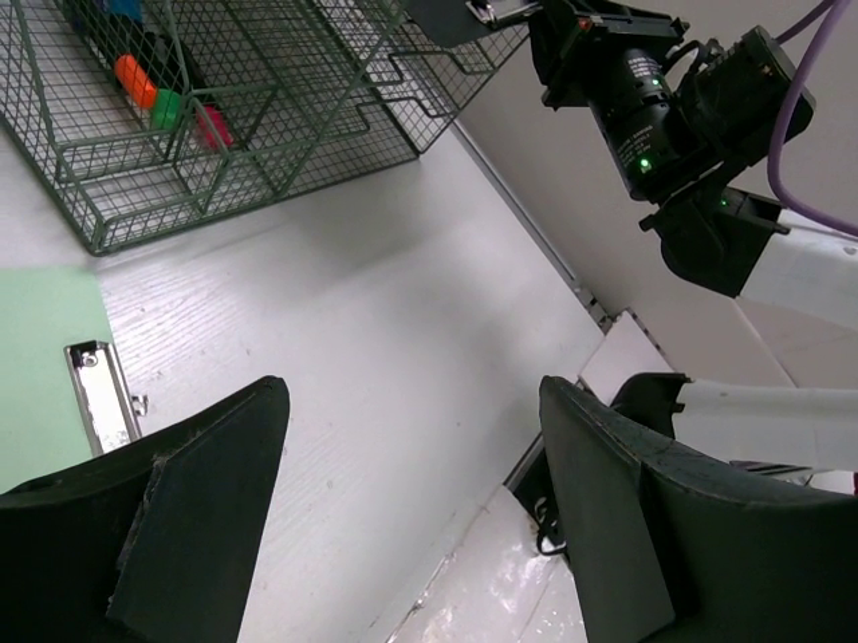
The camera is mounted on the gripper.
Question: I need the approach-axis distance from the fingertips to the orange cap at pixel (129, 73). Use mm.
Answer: About 346 millimeters along the axis.

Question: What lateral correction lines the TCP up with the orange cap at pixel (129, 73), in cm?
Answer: Approximately 23.9 centimeters left.

